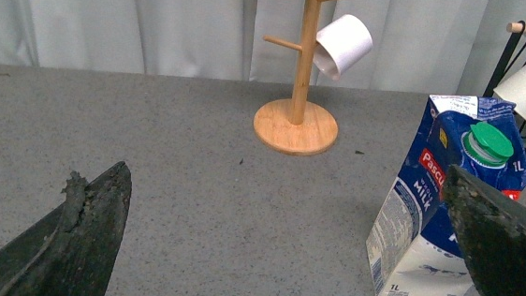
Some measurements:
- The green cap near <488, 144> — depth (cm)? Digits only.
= 25.5
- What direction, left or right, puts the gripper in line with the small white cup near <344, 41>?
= right
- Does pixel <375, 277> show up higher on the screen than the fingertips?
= no
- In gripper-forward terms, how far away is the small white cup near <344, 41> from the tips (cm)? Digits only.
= 39.9
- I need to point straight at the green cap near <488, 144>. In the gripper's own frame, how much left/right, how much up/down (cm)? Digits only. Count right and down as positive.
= [+15.6, +8.1]
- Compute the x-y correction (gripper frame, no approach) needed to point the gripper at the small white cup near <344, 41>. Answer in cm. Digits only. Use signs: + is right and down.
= [+11.9, +10.4]
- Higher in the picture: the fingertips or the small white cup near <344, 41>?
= the small white cup near <344, 41>
